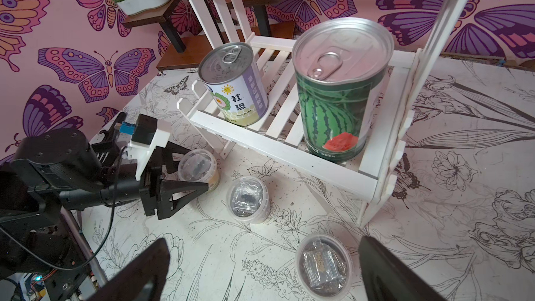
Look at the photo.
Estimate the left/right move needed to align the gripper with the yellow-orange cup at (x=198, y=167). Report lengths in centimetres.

left by 13.1 cm

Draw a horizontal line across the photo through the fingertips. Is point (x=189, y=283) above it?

no

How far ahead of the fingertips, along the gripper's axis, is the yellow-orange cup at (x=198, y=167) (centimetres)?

~25.2 cm

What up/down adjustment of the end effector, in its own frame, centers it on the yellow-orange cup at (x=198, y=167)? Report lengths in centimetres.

down by 12.9 cm

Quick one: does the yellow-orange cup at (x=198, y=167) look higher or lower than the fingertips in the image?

higher

